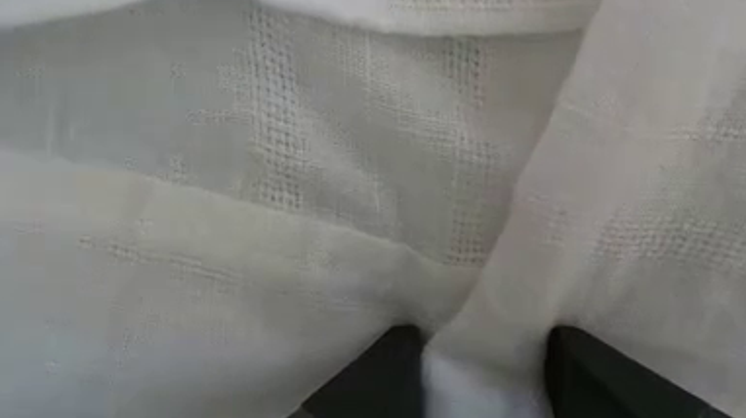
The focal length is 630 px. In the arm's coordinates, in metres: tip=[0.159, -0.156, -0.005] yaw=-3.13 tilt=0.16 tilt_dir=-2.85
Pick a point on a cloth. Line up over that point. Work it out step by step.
Cloth: pixel (647, 116)
Spot straight below the gripper: (483, 358)
Offset right in the picture: about 0.023 m
Offset up in the picture: about 0.041 m
Picture right, in the arm's axes = (cos(yaw), sin(yaw)) = (cos(-3.13), sin(-3.13)) = (-1.000, -0.012)
Picture up, in the arm's axes = (-sin(yaw), cos(yaw)) = (0.012, -1.000)
Move = offset right * picture right + offset up * picture up = 0.023 * (-1.000, -0.012) + 0.041 * (0.012, -1.000) = (-0.023, -0.041) m
Target = tip + move = (0.159, -0.156) + (-0.023, -0.041) = (0.136, -0.197) m
Distance to move = sqrt((-0.023)^2 + (-0.041)^2) = 0.047 m
Lined up already (within 0.02 m)? 0.047 >= 0.02, so no
